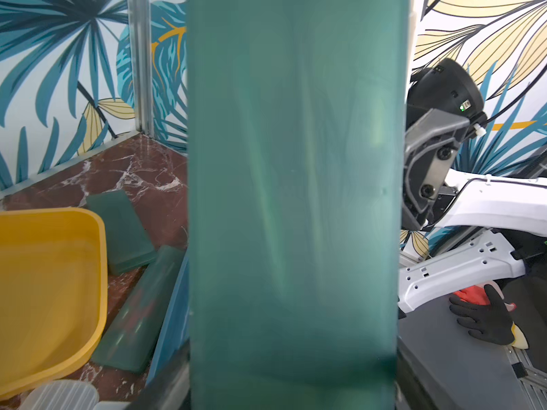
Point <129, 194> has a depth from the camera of 57.8 cm.
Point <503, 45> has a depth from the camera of 40.8 cm.
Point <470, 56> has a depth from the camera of 43.2 cm.
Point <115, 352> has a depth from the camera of 35.4 cm.
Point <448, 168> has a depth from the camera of 12.9 cm.
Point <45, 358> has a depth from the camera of 34.5 cm.
